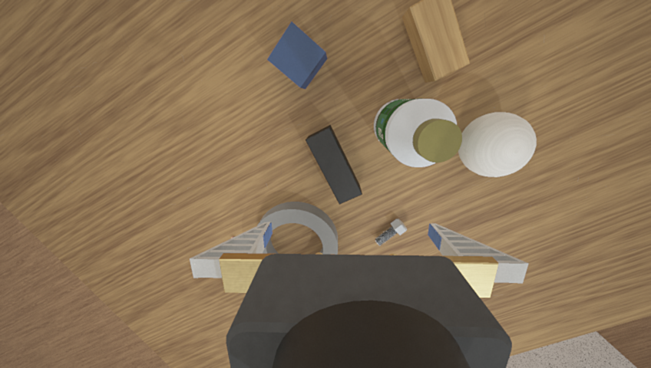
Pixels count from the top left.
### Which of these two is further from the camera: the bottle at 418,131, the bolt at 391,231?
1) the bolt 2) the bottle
1

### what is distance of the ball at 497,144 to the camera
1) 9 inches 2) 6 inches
1

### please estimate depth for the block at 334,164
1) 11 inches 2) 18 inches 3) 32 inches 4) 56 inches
1

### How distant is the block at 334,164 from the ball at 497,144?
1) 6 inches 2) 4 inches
1

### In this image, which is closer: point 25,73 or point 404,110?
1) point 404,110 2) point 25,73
1

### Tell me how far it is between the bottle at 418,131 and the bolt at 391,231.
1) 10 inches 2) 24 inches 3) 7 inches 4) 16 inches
3

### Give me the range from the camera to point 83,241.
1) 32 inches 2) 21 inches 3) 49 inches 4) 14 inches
4

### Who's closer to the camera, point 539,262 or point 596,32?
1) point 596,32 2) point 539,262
1

